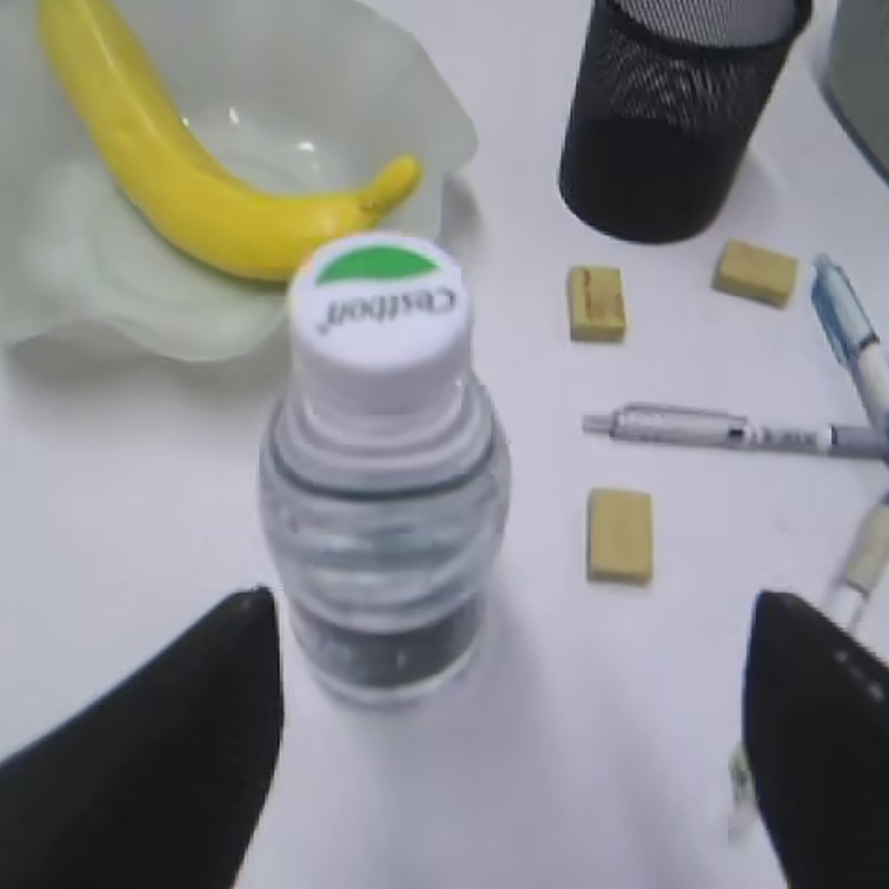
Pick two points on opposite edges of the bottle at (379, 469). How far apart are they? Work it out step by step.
Actual size: about 5.1 cm
Endpoints: (260, 469), (508, 469)
Size in pixels = 508 - 260 = 248 px
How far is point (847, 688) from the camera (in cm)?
9.1
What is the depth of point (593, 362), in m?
0.356
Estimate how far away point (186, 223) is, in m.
0.342
